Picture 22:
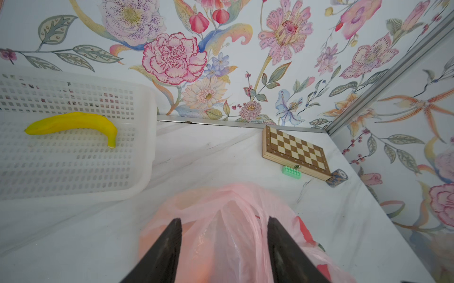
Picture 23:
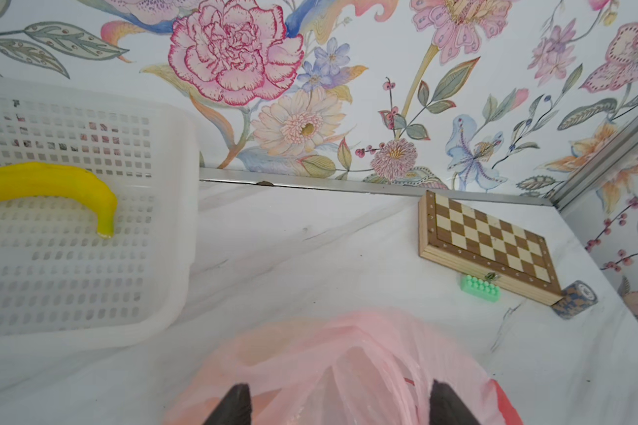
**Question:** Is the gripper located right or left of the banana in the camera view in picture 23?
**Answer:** right

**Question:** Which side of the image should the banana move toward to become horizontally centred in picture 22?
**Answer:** right

